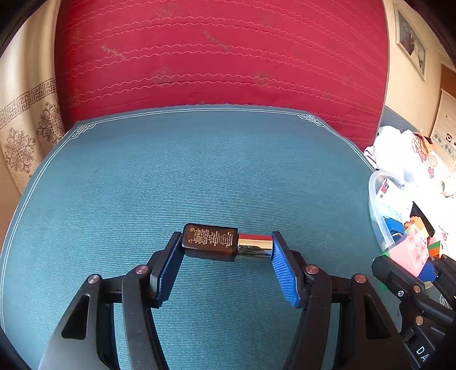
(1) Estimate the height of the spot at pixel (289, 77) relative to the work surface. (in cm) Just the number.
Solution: 10.3
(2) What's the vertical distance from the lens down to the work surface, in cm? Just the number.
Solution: 15.2
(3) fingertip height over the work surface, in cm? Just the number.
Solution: 3.5
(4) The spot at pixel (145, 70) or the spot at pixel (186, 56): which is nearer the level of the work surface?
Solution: spot at pixel (145, 70)
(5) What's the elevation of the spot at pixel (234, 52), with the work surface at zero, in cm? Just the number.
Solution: 16.1
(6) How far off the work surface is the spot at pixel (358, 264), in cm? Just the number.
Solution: 0.0
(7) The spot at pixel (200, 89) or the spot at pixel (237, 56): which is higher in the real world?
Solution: spot at pixel (237, 56)
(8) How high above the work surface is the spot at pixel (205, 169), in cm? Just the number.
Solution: 0.0
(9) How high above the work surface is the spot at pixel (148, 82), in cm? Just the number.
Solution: 6.8
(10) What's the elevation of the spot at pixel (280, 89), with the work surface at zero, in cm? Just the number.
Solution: 4.9
